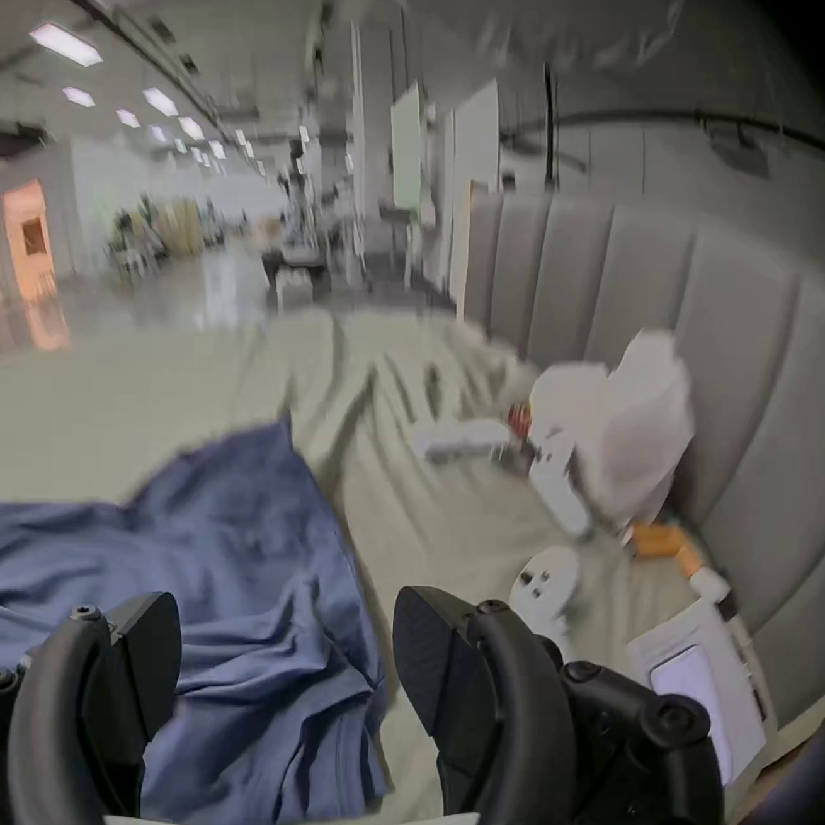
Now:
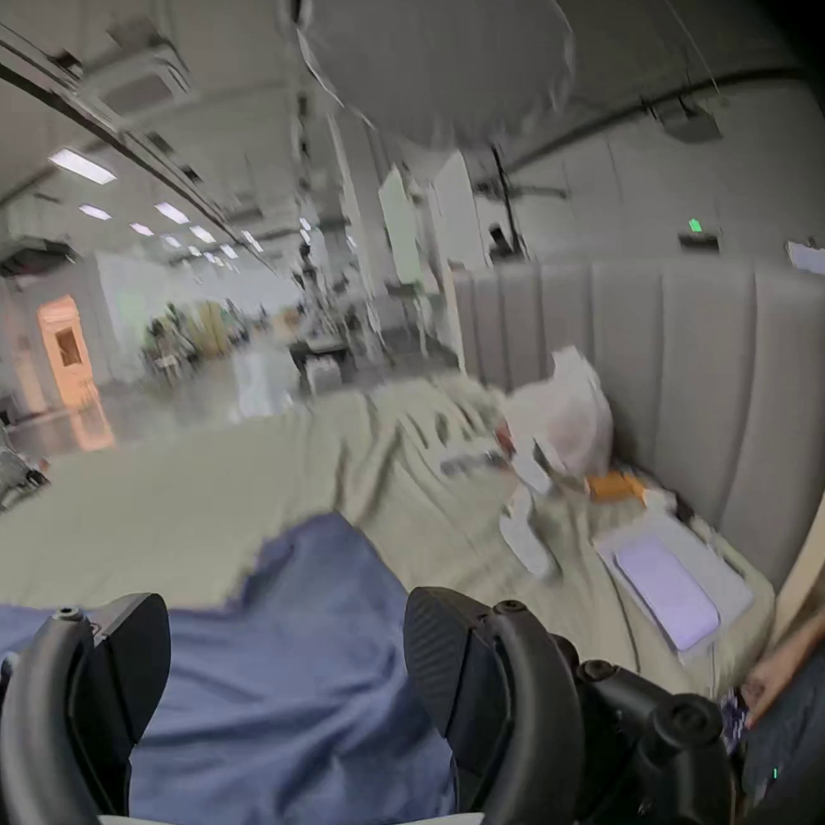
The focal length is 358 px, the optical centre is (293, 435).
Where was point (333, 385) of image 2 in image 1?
[302, 302]
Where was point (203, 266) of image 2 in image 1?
[188, 164]
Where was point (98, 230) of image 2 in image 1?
[78, 116]
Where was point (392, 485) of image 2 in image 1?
[349, 471]
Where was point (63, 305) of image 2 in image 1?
[30, 192]
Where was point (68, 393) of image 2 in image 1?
[26, 286]
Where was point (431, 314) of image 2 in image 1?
[421, 245]
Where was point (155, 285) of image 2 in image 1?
[131, 176]
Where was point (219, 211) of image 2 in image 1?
[213, 106]
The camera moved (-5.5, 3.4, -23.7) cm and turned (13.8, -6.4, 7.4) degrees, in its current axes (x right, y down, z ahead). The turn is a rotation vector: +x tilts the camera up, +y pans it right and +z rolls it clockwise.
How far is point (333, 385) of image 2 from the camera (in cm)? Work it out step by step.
Same point in image 1: (302, 302)
Lens distortion: small
With the camera's turn undone = (302, 302) rotated by (-13.8, 6.4, -7.4) degrees = (330, 390)
Parallax in y = 390 - 385 = 5 px, too small to triangulate
Estimated depth: about 343.4 cm
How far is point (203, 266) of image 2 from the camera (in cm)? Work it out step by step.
Same point in image 1: (188, 164)
Lens distortion: too large to triangulate
Estimated depth: about 659.5 cm
